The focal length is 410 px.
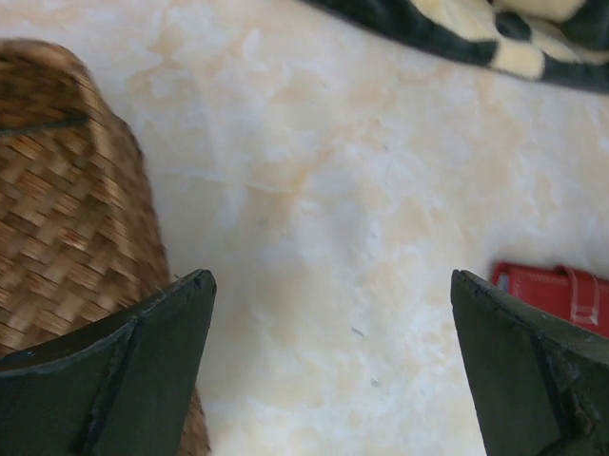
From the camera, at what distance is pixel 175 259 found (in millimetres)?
218

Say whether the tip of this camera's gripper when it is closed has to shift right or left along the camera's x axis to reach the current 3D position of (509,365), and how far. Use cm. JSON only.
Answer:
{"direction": "right", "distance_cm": 4.1}

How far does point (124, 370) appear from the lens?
0.290ft

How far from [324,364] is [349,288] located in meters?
0.045

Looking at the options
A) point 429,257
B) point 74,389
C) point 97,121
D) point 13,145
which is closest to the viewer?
point 74,389

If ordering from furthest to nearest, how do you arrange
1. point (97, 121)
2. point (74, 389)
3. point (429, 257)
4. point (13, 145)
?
point (429, 257) > point (13, 145) > point (97, 121) > point (74, 389)

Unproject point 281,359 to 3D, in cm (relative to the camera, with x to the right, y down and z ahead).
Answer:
(-1.2, 7.2, 22.5)

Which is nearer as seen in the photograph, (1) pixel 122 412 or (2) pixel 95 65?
(1) pixel 122 412

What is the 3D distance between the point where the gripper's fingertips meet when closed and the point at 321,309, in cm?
8.7

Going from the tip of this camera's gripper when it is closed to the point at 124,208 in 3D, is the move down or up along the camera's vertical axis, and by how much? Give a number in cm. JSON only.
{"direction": "up", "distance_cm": 2.6}

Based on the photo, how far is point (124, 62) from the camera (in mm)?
221

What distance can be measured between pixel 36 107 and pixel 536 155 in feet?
0.941

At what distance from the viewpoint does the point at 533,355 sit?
0.284 ft

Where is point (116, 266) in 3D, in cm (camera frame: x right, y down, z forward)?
(-9.4, 1.9, 21.2)

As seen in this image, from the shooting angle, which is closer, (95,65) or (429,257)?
(95,65)

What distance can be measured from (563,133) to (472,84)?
0.078m

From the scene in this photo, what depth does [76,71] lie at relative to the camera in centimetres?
14.2

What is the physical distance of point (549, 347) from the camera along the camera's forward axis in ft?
0.263

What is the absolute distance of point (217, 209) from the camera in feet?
0.737

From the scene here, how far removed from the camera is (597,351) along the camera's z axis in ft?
0.244

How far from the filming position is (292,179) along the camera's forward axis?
234mm

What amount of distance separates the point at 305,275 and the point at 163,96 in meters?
0.123

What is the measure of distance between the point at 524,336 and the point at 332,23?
218 millimetres

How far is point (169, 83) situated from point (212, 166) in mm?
50

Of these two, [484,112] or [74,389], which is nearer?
[74,389]

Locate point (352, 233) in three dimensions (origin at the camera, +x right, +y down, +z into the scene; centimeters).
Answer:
(2.8, 0.3, 23.9)

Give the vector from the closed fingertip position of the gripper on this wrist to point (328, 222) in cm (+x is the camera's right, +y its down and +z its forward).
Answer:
(0.4, -2.2, 8.7)
